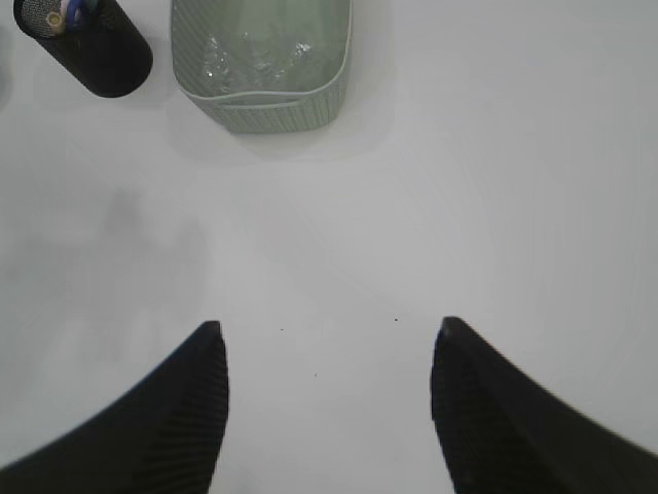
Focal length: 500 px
1. how far is the hand from the pen holder at 97,51 at the finger tips
(in m) Number only.
0.447
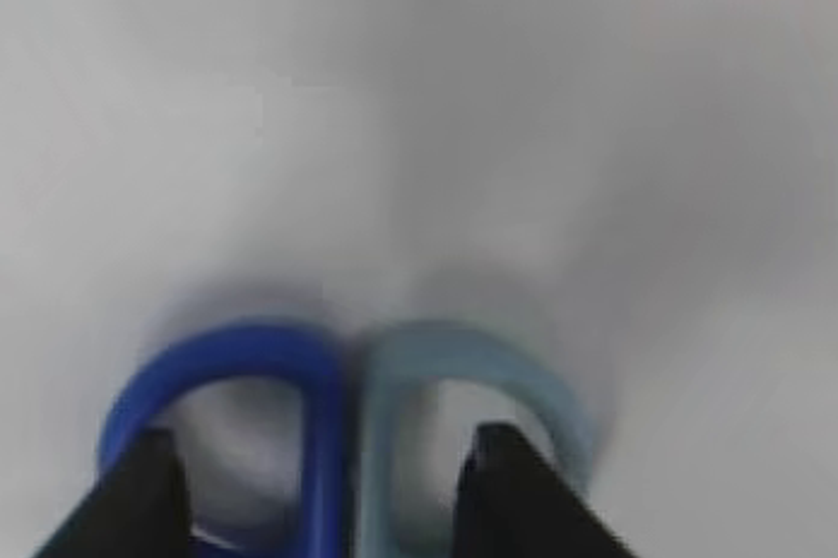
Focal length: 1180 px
2. how far is the hand from the blue-handled scissors at 328,503 at the finger tips
(in m) Number only.
0.007
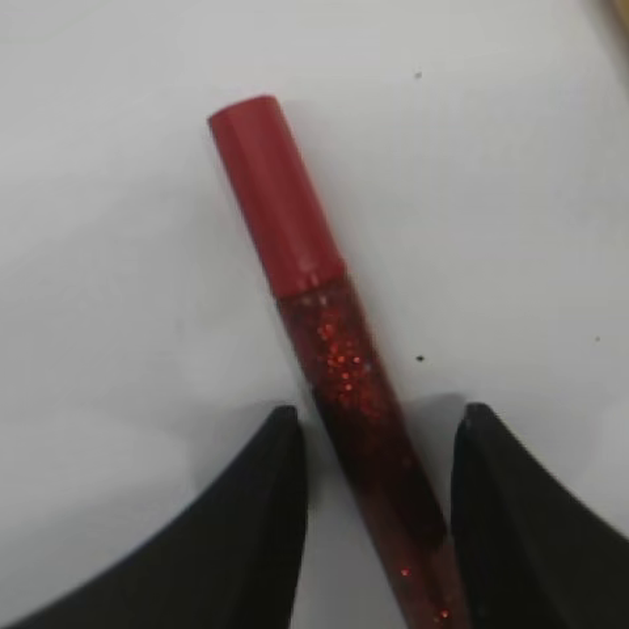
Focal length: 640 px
3. how far is the hand from the red glitter glue pen at 321,328 at the finger tips
(in m) Number only.
0.025
